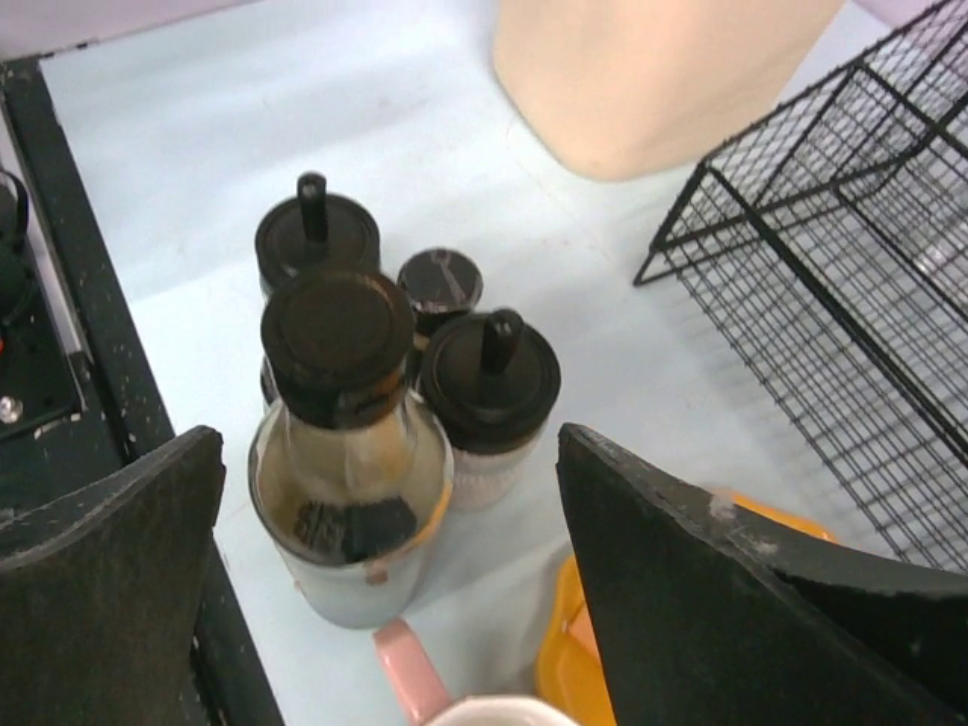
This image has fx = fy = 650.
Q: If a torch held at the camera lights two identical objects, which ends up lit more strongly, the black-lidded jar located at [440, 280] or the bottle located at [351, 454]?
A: the bottle
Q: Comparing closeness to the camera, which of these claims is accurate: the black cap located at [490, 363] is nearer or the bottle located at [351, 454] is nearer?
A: the bottle is nearer
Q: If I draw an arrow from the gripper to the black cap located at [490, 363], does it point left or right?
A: right
